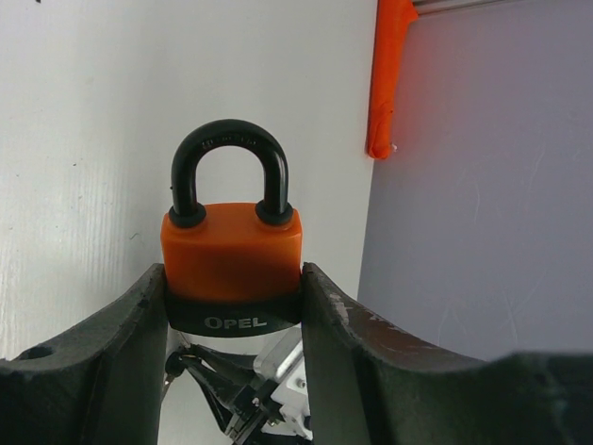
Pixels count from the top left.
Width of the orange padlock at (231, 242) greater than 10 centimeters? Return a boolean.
False
